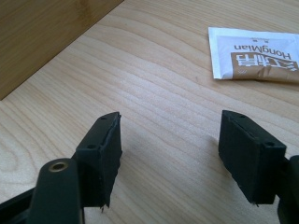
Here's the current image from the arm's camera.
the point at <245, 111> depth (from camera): 0.12 m
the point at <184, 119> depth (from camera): 0.12 m
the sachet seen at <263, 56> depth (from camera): 0.13 m
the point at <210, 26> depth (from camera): 0.16 m
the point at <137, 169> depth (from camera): 0.10 m
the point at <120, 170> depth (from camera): 0.11 m
